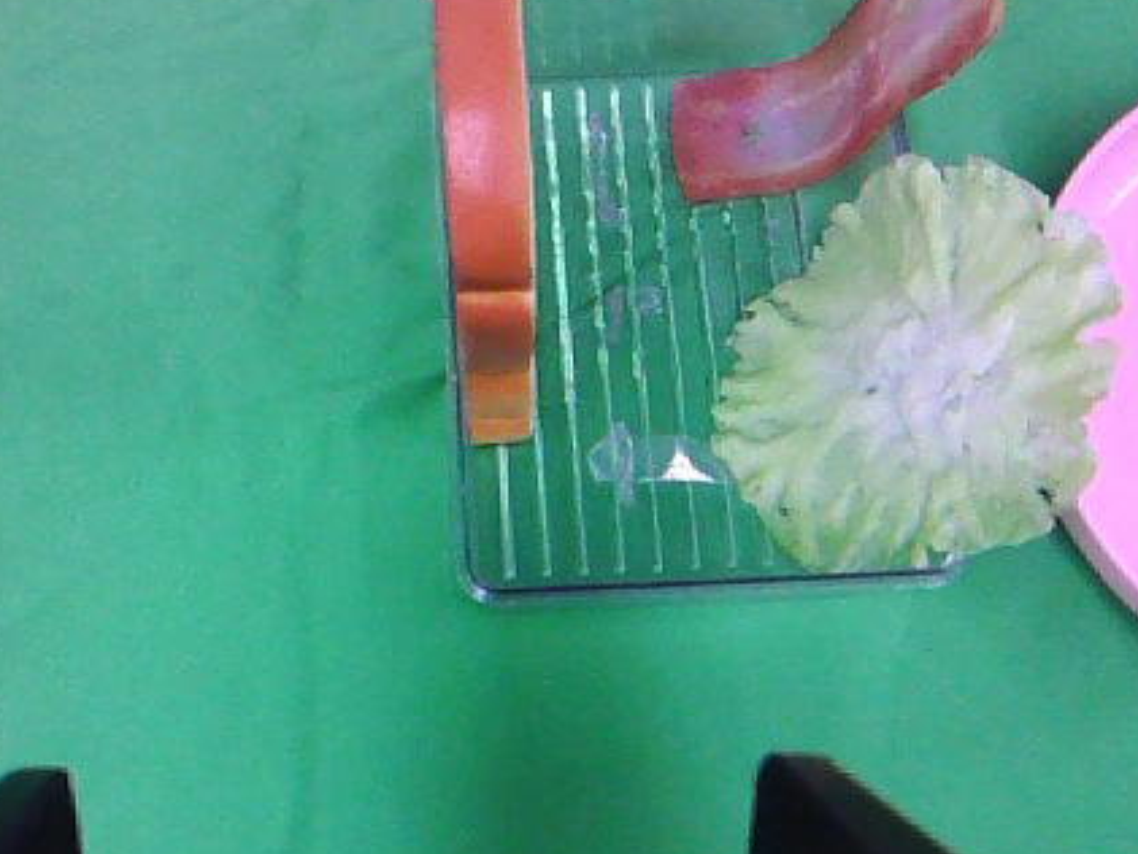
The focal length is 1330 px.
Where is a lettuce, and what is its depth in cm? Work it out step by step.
Location: (914, 363)
Endpoints: (782, 550), (1076, 218)
Apparent size = sqrt((1076 - 782)**2 + (550 - 218)**2) = 443 px
True size ~ 11.5 cm
Depth = focal length * true size / apparent size = 1330 * 11.5 / 443 = 34.5 cm
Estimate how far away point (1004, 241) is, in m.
0.35
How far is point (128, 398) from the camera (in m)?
0.41
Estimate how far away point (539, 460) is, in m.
0.40
